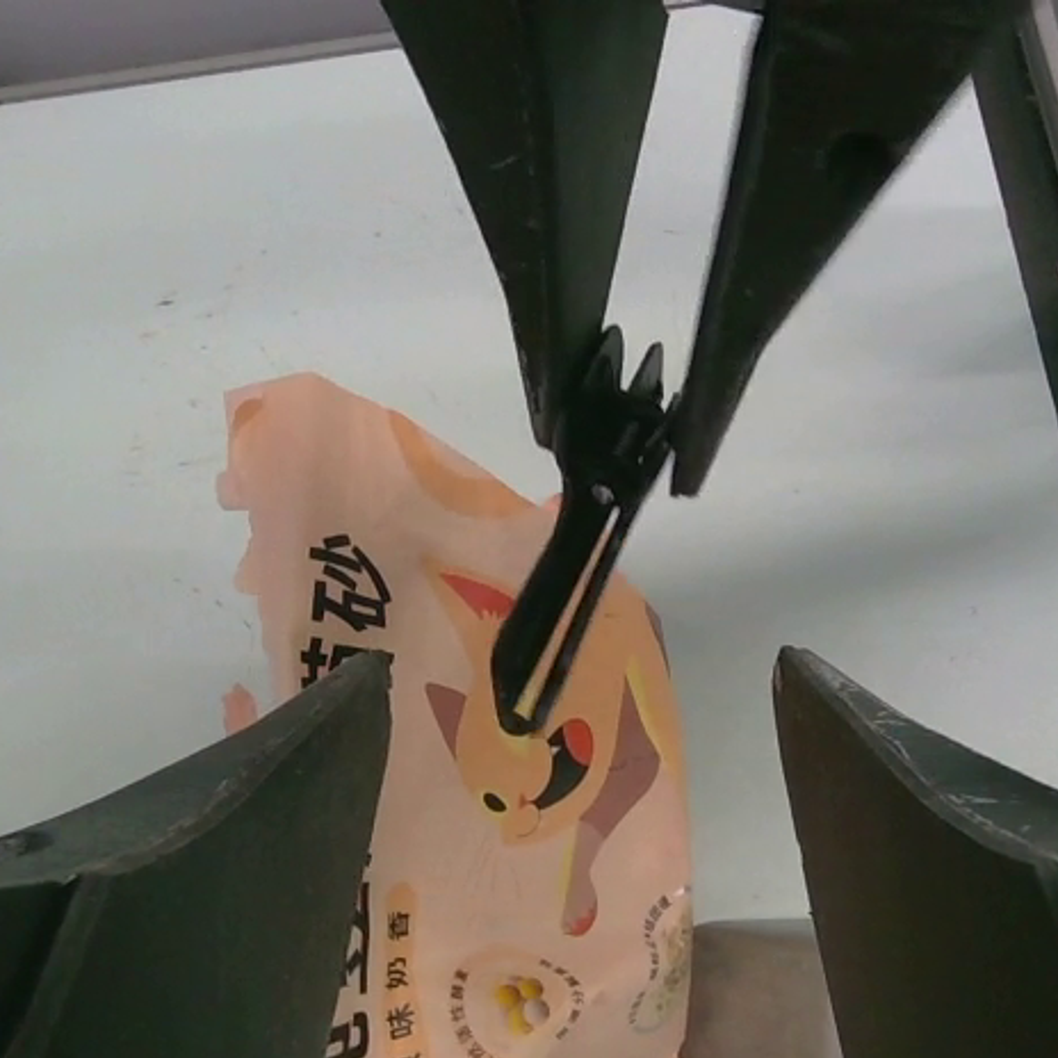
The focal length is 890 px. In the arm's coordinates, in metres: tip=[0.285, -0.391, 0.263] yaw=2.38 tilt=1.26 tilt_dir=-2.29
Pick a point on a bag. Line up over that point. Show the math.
Bag: pixel (516, 958)
Going straight down, the gripper lands at: (666, 786)
Gap right in the picture: about -0.043 m
Gap up in the picture: about -0.053 m
Picture right, in the arm's axes = (cos(yaw), sin(yaw)) = (cos(2.38), sin(2.38)) = (-0.724, 0.690)
Picture up, in the arm's axes = (-sin(yaw), cos(yaw)) = (-0.690, -0.724)
Move = gap right * picture right + gap up * picture up = -0.043 * (-0.724, 0.690) + (-0.053) * (-0.690, -0.724) = (0.068, 0.009) m
Goal = tip + move = (0.285, -0.391) + (0.068, 0.009) = (0.353, -0.382) m
Length of the move = sqrt(0.068^2 + 0.009^2) = 0.069 m
Lined up before the move (within 0.02 m)? 0.069 >= 0.02, so no
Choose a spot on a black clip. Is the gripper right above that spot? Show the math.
Black clip: pixel (614, 434)
Going straight down, the gripper lands at: (666, 786)
Gap right in the picture: about 0.006 m, ignoring height (the point only appears left of the landing spot because of the viewpoint)
Gap up in the picture: about 0.042 m
Picture right, in the arm's axes = (cos(yaw), sin(yaw)) = (cos(2.38), sin(2.38)) = (-0.724, 0.690)
Picture up, in the arm's axes = (-sin(yaw), cos(yaw)) = (-0.690, -0.724)
Move = gap right * picture right + gap up * picture up = 0.006 * (-0.724, 0.690) + 0.042 * (-0.690, -0.724) = (-0.033, -0.026) m
Goal = tip + move = (0.285, -0.391) + (-0.033, -0.026) = (0.252, -0.417) m
Length of the move = sqrt((-0.033)^2 + (-0.026)^2) = 0.042 m
Lined up (within 0.02 m)? 0.042 >= 0.02, so no
